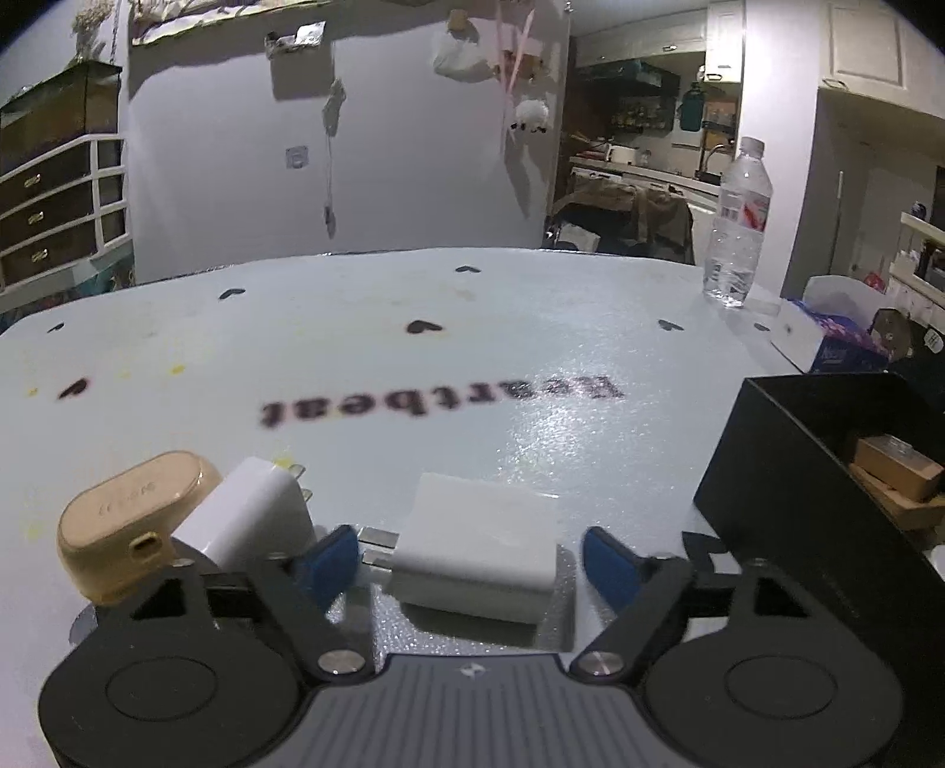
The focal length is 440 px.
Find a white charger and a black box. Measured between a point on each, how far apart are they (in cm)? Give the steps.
White charger: at (477, 547), depth ≈ 13.0 cm
Black box: at (779, 494), depth ≈ 13.9 cm
Offset across the image ≈ 11.7 cm
Depth offset = 13.9 - 13.0 = 0.9 cm
Distance = √(offset across the image² + depth offset²) = √(11.7² + 0.9²) = 11.7 cm
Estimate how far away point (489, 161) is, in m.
0.972
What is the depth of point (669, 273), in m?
0.555
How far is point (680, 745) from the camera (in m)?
0.041
